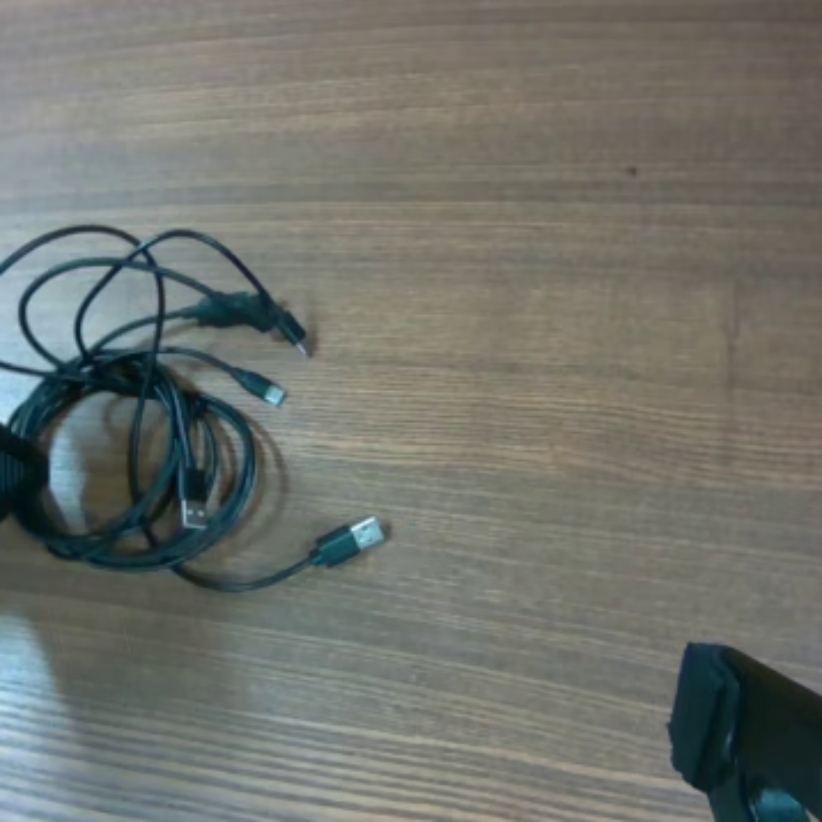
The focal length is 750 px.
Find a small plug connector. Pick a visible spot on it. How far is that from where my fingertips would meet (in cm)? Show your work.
Where the fingertips would meet: pixel (332, 680), depth ~ 9.5 cm
Small plug connector: pixel (354, 538), depth ~ 34.1 cm
Forward = object depth - fingertip depth = 34.1 - 9.5 = 24.6 cm
Right of the fingertips ~ 1.0 cm
Down from the fingertips ~ 2.5 cm
Total distance = sqrt(forward**2 + right**2 + down**2) = sqrt(24.6**2 + 1.0**2 + 2.5**2) = 24.7 cm
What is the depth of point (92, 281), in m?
0.438
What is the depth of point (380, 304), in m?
0.391
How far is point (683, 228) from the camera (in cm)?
37.0
